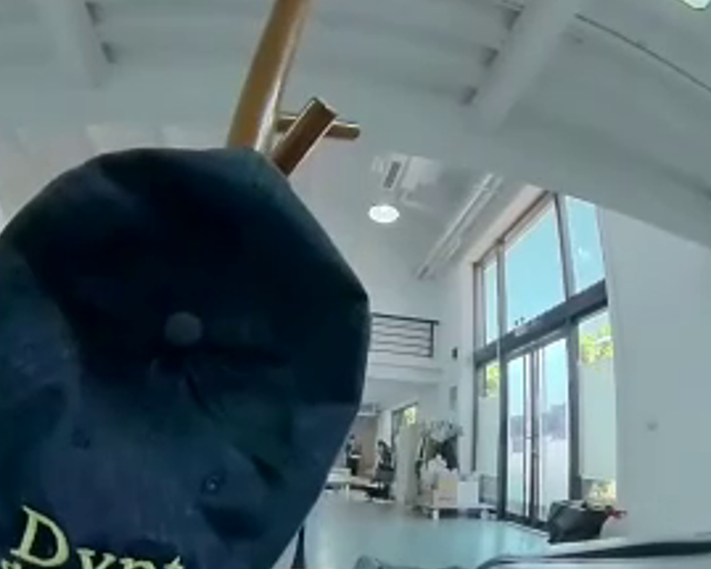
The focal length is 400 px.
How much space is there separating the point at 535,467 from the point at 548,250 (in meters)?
2.418

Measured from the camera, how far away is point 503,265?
16.005 ft

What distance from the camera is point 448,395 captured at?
466.0 cm

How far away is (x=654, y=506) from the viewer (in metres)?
2.154

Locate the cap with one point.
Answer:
[159, 393]

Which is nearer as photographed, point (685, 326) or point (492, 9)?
point (492, 9)

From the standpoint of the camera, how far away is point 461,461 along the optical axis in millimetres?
4386

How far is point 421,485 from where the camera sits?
4.246 meters

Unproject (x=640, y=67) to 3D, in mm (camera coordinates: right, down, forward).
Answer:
(1238, -1037, 1508)

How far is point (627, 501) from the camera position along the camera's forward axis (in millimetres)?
2399

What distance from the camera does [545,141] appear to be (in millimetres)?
1921

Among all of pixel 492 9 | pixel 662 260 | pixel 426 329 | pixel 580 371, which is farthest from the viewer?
pixel 426 329

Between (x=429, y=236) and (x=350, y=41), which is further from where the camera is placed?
(x=429, y=236)

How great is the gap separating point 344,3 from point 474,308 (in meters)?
3.968

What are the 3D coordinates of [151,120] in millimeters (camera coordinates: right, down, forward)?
(-922, -776, 1740)

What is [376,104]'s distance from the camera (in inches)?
72.52

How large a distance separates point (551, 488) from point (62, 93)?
4.954m

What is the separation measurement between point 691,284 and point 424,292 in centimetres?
302.2
